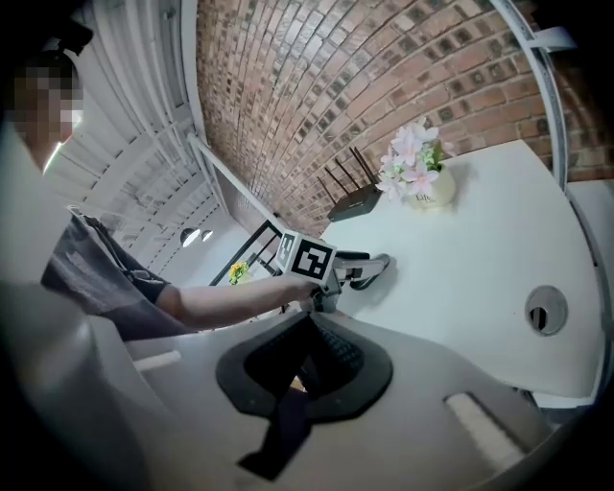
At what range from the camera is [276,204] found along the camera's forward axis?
68.34 inches

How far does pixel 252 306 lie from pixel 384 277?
10.39 inches

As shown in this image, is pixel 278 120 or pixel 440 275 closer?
pixel 440 275

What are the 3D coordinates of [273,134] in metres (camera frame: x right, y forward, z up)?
(-0.244, 0.816, 0.701)

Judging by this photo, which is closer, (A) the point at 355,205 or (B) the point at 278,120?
(A) the point at 355,205

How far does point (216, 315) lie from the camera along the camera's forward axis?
0.216 metres

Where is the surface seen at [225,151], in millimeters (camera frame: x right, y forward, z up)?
(-1017, 1427, 1078)

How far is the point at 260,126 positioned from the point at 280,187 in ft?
1.947

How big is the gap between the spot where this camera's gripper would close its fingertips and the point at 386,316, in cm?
19.6

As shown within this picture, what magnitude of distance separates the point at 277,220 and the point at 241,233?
109.55 inches

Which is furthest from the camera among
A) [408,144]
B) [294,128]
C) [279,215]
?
[279,215]

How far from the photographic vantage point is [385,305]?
23.6 centimetres

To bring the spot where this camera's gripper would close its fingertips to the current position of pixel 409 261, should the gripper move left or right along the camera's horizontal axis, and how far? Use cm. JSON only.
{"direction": "right", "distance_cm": 20.7}

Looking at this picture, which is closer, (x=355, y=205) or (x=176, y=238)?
(x=355, y=205)

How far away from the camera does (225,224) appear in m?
3.987

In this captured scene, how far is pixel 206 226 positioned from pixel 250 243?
3.029 metres

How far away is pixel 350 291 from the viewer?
0.328 metres

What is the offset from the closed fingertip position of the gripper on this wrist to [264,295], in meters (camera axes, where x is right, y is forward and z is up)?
(-0.073, 0.126, -0.041)

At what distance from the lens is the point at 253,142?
3.277ft

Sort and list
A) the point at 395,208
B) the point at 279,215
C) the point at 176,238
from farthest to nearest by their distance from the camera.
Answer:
1. the point at 176,238
2. the point at 279,215
3. the point at 395,208

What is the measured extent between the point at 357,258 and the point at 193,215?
4.790 m

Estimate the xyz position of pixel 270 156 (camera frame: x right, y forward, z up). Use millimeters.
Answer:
(-325, 1038, 671)

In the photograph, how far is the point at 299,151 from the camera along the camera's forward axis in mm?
813

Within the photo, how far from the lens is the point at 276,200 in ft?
5.403

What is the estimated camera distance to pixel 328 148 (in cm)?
67.3

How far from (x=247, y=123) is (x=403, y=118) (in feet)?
3.359

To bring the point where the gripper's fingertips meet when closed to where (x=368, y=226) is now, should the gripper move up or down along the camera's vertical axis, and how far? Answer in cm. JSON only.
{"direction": "up", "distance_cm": 9.9}
